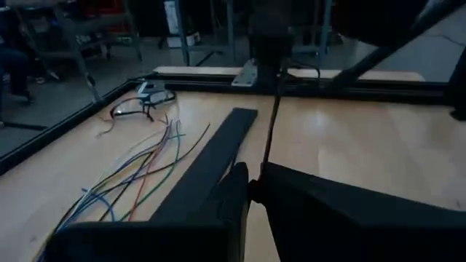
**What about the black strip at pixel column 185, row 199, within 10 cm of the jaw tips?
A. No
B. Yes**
A. No

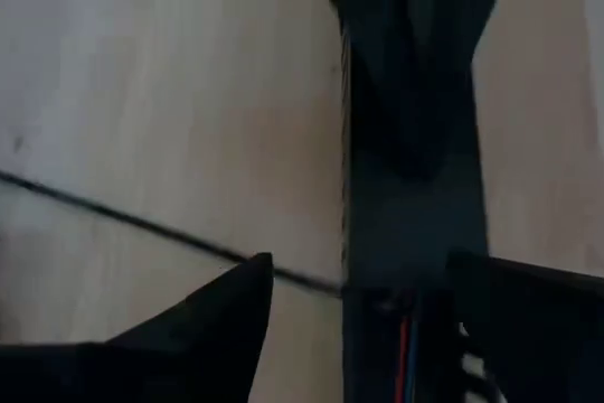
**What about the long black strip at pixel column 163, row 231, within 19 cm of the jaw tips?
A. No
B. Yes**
B. Yes

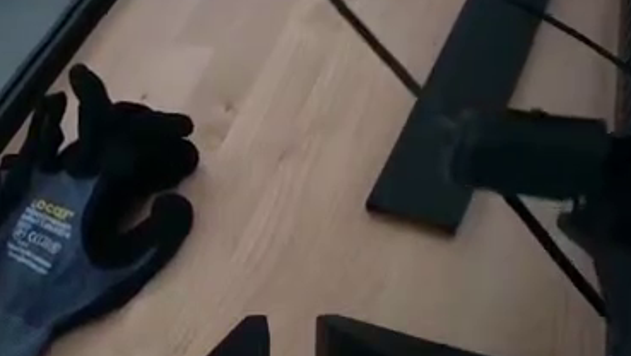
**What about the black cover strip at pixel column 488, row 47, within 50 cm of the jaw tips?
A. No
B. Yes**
B. Yes

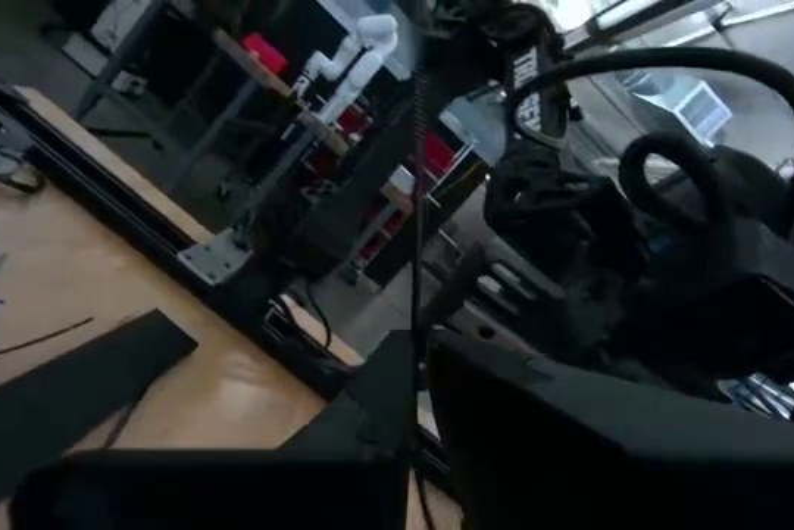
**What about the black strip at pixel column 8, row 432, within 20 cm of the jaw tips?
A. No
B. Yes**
A. No

